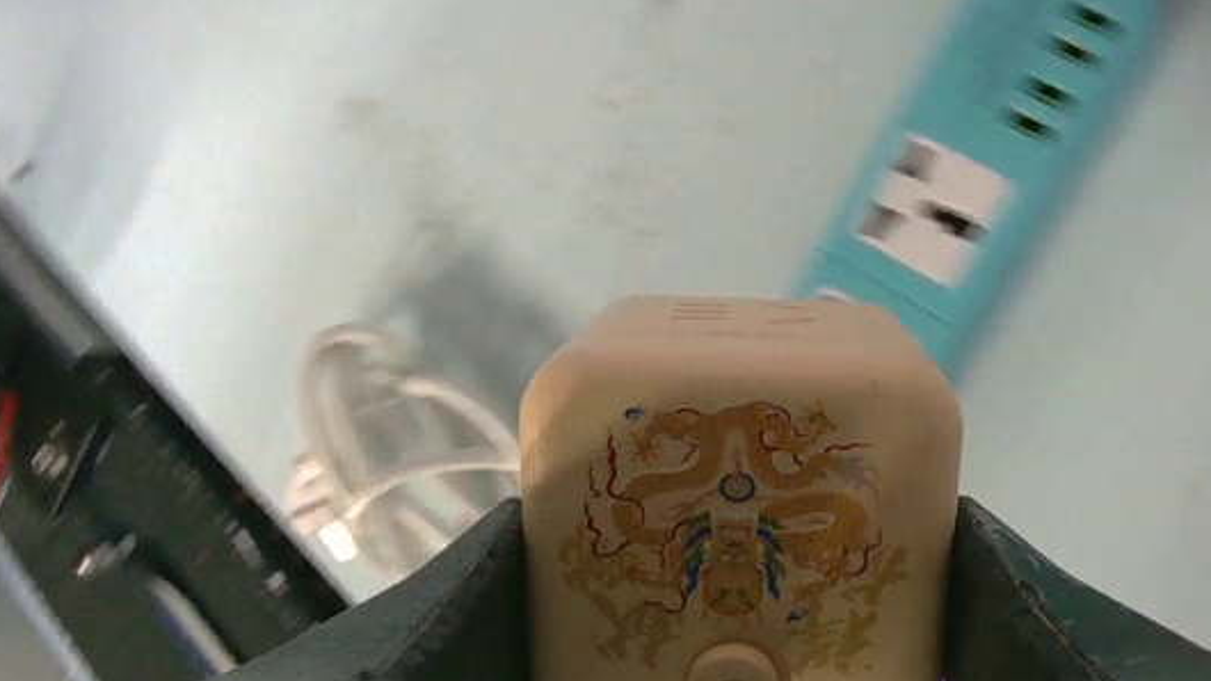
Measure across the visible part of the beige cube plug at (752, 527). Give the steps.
True span ≈ 5.4 cm
Edges: (523, 522), (950, 533)
Apparent span = √((950 − 523)² + (533 − 522)²) = 427 px
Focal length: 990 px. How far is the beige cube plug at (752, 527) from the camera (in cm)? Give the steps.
Distance = focal length × true span / apparent span = 990 × 5.4 / 427 = 12.5 cm
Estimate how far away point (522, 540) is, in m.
0.130
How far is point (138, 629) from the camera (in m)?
0.458
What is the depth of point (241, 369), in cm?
44.1
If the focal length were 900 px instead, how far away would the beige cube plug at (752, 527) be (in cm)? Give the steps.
Distance = focal length × true span / apparent span = 900 × 5.4 / 427 = 11.4 cm
